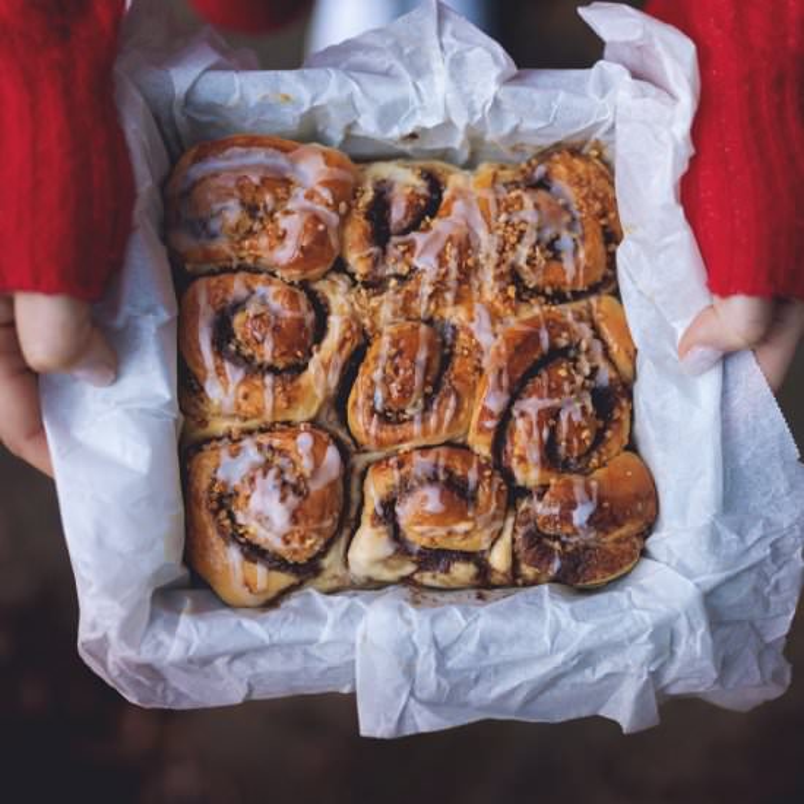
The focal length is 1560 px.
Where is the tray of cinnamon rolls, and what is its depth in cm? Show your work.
Pixel: (402, 372)
Edge pixels: (170, 231), (652, 521)
Apparent span = √((652 − 170)² + (521 − 231)²) = 563 px
Real span ≈ 24.0 cm
Depth = focal length × real span ÷ apparent span = 1560 × 24.0 ÷ 563 = 66.5 cm
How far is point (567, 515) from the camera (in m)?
0.66
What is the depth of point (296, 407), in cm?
66.3
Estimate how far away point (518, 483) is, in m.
0.67
